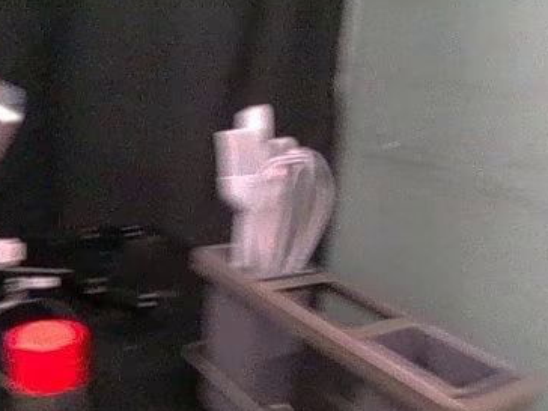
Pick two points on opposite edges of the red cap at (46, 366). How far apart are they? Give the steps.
True span ≈ 3.4 cm
Opposite edges: (46, 319), (46, 395)
Span in the image = 395 − 319 = 76 px
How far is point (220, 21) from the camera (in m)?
0.92
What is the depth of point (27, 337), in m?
0.25
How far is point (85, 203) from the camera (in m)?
0.94
